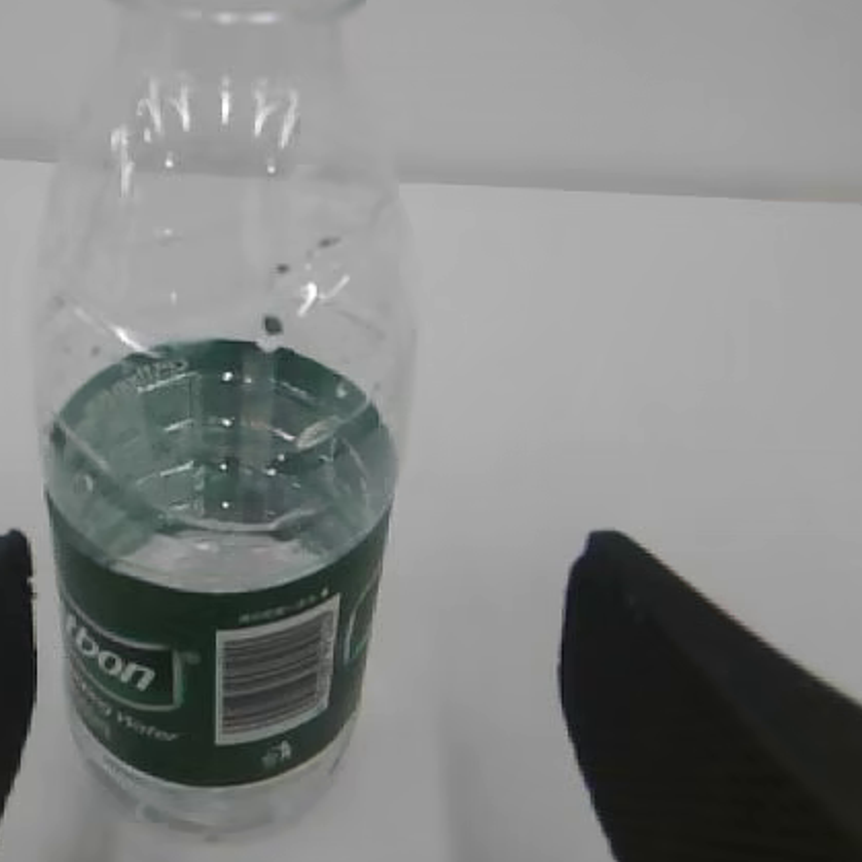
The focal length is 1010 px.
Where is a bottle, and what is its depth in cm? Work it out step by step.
Pixel: (225, 311)
Edges: (38, 368), (412, 368)
Span in the image = 412 - 38 = 374 px
Real span ~ 11.7 cm
Depth = focal length * real span / span in the image = 1010 * 11.7 / 374 = 31.6 cm
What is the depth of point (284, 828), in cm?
20.2
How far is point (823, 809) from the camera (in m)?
0.069
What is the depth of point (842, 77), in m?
0.430
